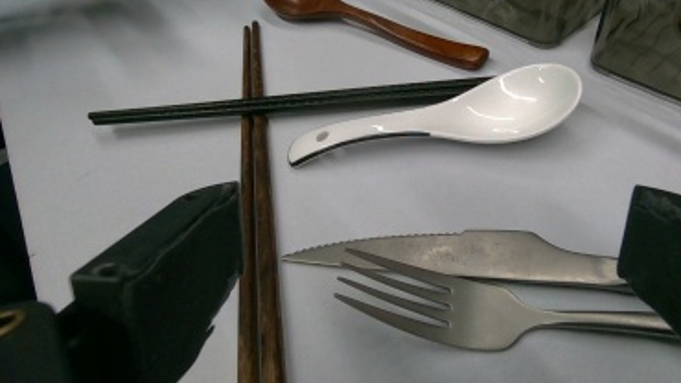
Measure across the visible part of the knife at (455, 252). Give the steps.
True size ≈ 1.6 cm
Endpoints: (454, 275), (457, 234)
Apparent size = sqrt((457 - 454)^2 + (275 - 234)^2) = 41 px
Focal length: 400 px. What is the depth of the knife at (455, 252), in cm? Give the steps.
Depth = focal length * true size / apparent size = 400 * 1.6 / 41 = 15.6 cm
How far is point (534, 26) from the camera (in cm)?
21.8
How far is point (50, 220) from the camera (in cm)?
19.0
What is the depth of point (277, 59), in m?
0.252
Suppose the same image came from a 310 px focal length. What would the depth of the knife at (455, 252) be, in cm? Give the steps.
Depth = focal length * true size / apparent size = 310 * 1.6 / 41 = 12.1 cm
